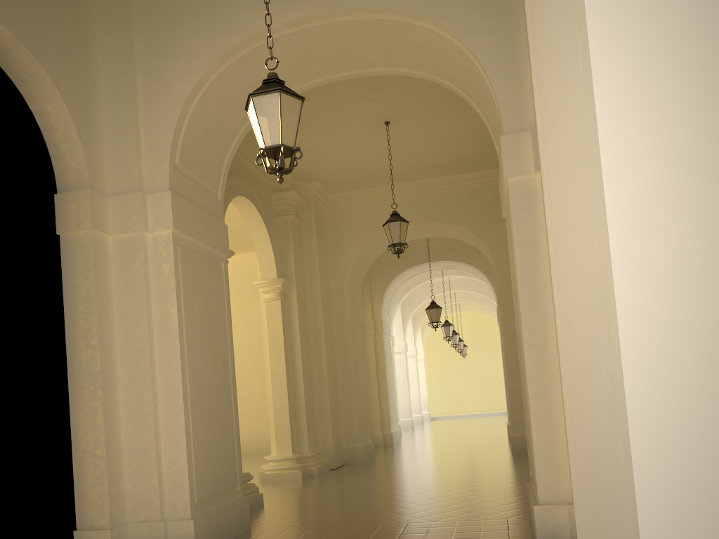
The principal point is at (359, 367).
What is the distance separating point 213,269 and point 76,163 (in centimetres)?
191

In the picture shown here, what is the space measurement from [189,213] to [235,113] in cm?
152

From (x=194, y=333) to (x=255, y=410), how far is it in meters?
13.4

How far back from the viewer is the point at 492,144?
42.0 feet

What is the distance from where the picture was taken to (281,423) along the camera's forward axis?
43.0 ft

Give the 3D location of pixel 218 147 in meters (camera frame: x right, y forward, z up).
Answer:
(-1.77, 7.71, 2.77)

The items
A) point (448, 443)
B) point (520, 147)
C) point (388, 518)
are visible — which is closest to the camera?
point (520, 147)

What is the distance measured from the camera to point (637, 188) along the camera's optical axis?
4.91 feet

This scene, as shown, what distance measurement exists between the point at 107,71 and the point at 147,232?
1.90 m

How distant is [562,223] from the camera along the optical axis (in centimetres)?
234

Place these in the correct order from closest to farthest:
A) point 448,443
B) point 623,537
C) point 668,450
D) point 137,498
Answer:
point 668,450
point 623,537
point 137,498
point 448,443

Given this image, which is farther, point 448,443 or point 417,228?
point 448,443

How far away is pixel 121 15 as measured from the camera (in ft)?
22.5

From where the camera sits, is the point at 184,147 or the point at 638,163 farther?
the point at 184,147

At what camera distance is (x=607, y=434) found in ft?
5.87

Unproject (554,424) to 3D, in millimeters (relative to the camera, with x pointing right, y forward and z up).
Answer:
(1844, 5820, -543)

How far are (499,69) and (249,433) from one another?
52.3 feet

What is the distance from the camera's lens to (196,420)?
6.91 metres

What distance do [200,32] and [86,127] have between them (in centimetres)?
163

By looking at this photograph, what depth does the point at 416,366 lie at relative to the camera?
32.1m

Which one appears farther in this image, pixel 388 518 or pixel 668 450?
pixel 388 518

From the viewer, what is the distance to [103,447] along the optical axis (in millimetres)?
6392

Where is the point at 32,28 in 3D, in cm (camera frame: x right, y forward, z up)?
(-313, 589, 325)
